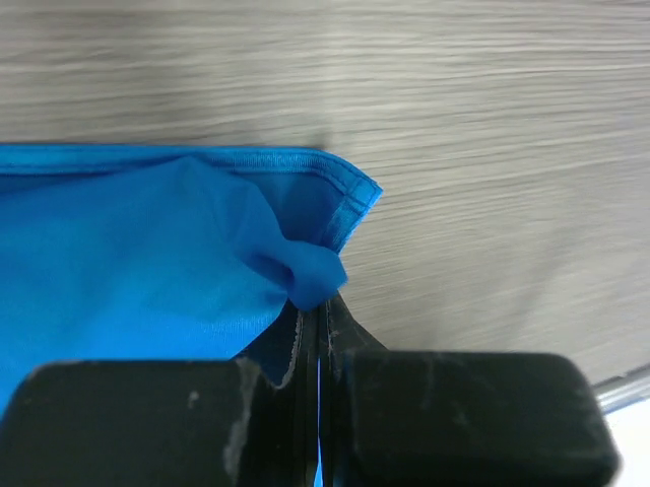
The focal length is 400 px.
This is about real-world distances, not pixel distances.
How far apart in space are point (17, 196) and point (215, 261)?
0.06 metres

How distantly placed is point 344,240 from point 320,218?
0.49 inches

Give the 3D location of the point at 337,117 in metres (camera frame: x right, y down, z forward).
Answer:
(0.004, -0.042, 0.131)

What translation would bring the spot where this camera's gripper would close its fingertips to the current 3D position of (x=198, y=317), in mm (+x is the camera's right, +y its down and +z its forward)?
(-48, 10, 11)

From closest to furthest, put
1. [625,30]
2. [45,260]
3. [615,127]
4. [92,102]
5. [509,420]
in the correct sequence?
[509,420]
[92,102]
[45,260]
[625,30]
[615,127]

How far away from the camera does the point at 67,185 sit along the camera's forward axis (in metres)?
0.11

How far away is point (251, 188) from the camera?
133 mm

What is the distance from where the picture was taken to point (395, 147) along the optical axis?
14.7cm

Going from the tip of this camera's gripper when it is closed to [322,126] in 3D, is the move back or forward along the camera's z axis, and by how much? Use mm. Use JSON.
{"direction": "back", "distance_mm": 18}

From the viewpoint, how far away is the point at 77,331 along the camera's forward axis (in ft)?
0.47

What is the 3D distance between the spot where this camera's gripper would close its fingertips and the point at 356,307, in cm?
5.4

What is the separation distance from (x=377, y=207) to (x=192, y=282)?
0.255 feet

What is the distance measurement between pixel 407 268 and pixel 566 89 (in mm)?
100

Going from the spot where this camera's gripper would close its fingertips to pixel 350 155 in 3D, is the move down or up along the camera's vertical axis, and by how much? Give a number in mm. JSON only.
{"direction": "up", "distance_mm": 50}

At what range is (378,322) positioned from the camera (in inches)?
8.37

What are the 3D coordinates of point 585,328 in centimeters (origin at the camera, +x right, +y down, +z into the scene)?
(21.3, 6.8, 32.4)

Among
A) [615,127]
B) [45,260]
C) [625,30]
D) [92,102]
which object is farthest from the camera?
[615,127]

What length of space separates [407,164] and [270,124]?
0.188 ft

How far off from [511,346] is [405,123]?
22.2 centimetres

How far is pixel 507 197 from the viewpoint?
0.613 ft

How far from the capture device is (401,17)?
11.9cm

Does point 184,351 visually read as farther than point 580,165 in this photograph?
No

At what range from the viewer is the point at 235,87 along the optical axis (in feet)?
0.38

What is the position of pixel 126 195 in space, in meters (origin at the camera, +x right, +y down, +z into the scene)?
(-0.061, -0.015, 0.121)

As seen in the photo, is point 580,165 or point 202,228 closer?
point 202,228

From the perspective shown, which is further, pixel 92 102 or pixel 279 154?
pixel 279 154

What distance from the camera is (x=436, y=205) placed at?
0.568 feet
